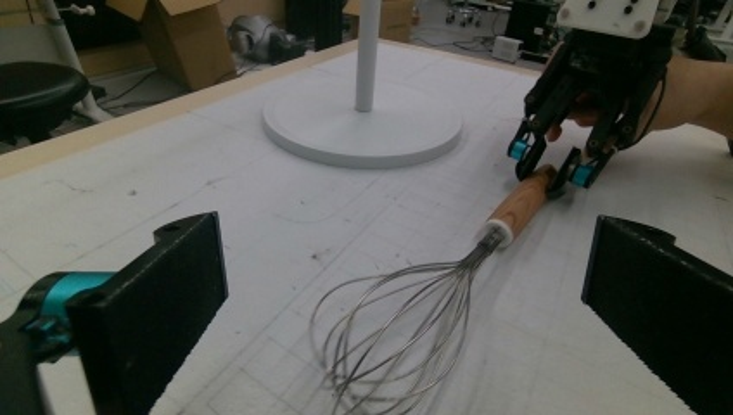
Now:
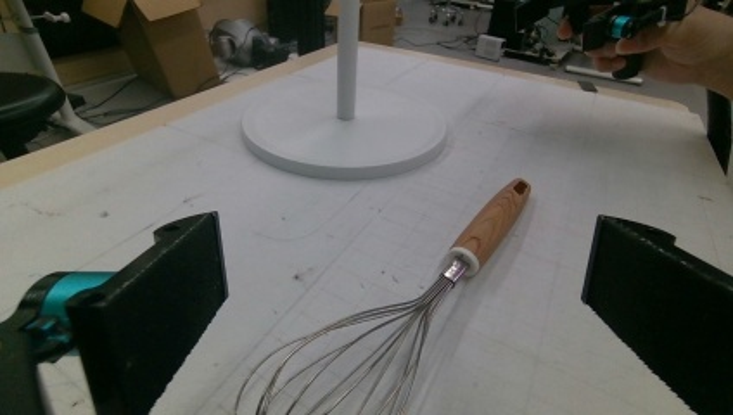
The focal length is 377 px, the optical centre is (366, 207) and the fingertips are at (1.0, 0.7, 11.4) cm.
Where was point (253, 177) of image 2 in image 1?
[273, 163]
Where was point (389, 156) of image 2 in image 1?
[406, 147]
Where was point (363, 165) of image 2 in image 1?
[380, 154]
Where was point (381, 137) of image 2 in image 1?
[398, 129]
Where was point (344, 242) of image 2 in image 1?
[360, 227]
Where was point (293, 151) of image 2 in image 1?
[311, 140]
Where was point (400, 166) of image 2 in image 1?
[416, 157]
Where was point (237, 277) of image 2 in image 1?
[258, 255]
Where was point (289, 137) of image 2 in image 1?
[308, 127]
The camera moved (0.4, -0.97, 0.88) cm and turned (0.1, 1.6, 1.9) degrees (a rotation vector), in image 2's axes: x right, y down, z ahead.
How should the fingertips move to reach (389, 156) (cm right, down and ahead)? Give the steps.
Same point in image 1: (406, 147)
Lens distortion: small
Corrected for the turn = (406, 147) rotated by (-0.1, -1.6, -1.9) degrees = (393, 147)
Shift in y = 147 - 156 = -9 px, too small to triangulate
Depth ≈ 32.9 cm
Right of the camera = (x - centre x) * depth / focal length = (389 - 366) * 32.9 / 377 = 2.0 cm
Down from the camera = (y - centre y) * depth / focal length = (156 - 207) * 32.9 / 377 = -4.5 cm
From the fingertips = (right, down, depth) - fingertips = (2.0, -4.5, 32.9) - (1.0, 0.7, 11.4) = (1.0, -5.2, 21.5) cm
Between the fingers? no
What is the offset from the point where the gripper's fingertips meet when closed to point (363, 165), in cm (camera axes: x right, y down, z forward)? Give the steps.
Same point in image 1: (380, 154)
Lens distortion: small, but there's too little parallax to triangulate reliably
Depth ≈ 31.6 cm
Right of the camera = (x - centre x) * depth / focal length = (363 - 366) * 31.6 / 377 = -0.3 cm
Down from the camera = (y - centre y) * depth / focal length = (165 - 207) * 31.6 / 377 = -3.5 cm
From the fingertips = (right, down, depth) - fingertips = (-0.3, -3.5, 31.6) - (1.0, 0.7, 11.4) = (-1.3, -4.2, 20.2) cm
Between the fingers? no
